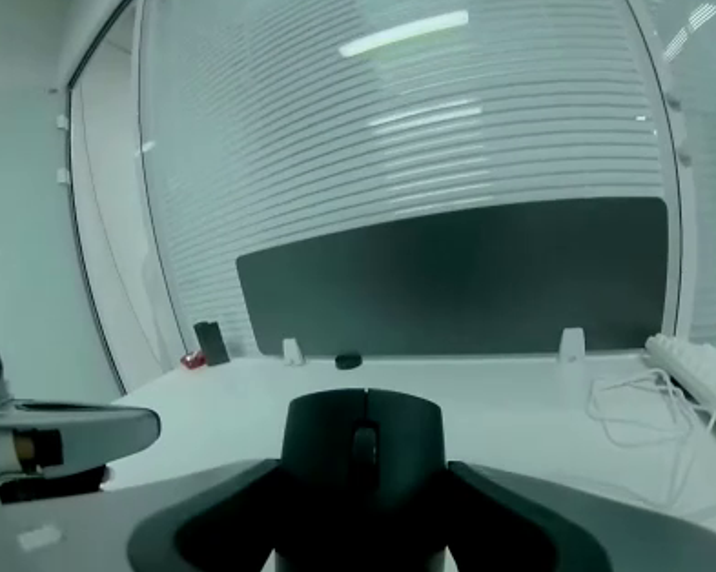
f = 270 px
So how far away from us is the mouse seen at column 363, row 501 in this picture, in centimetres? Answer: about 7.6 cm
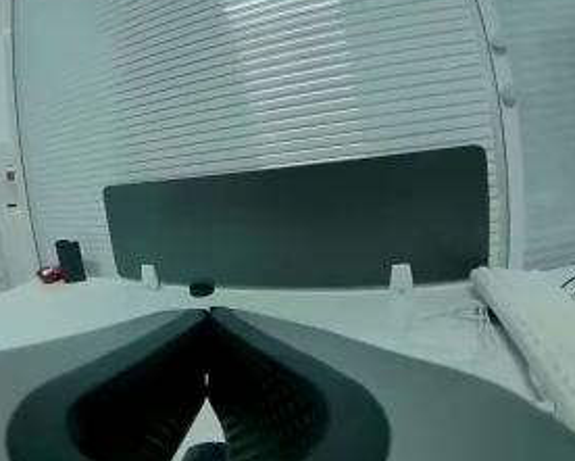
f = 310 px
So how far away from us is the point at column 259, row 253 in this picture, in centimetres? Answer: about 62.5 cm
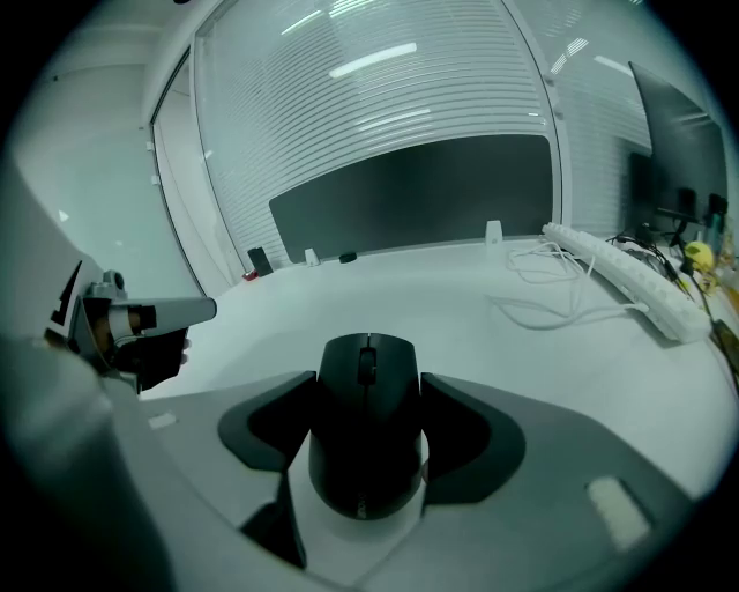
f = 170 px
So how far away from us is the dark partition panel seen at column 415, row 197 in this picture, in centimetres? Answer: about 37.5 cm
